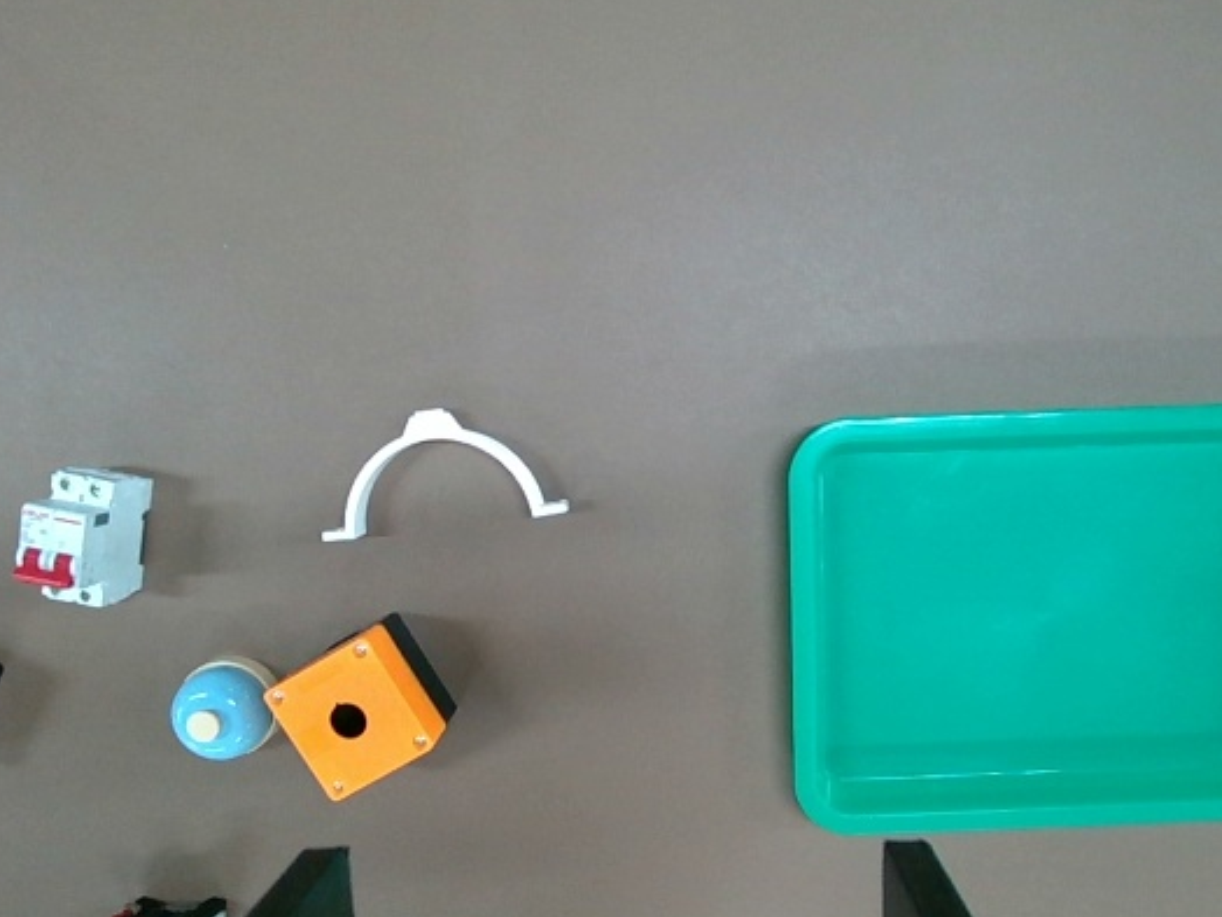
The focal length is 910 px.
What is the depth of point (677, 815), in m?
0.599
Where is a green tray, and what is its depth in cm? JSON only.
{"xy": [1062, 610], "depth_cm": 57.5}
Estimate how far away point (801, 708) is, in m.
0.566
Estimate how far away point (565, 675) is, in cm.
58.4
